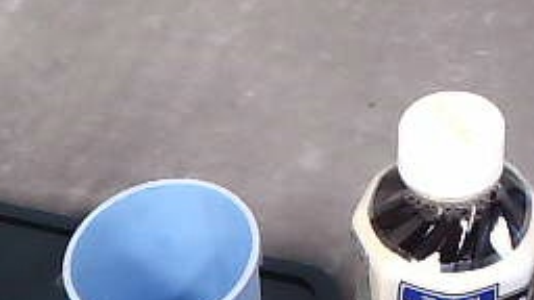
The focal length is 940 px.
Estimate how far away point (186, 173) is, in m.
0.565
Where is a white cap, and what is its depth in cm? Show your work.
Pixel: (451, 132)
Opposite edges: (450, 92), (450, 201)
Size in the image = 201 - 92 = 109 px
Physical size ≈ 3.2 cm
Depth = focal length * physical size / size in the image = 940 * 3.2 / 109 = 27.6 cm
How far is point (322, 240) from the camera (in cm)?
51.7
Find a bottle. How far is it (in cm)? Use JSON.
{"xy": [451, 226], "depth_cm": 28.4}
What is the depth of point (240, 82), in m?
0.610
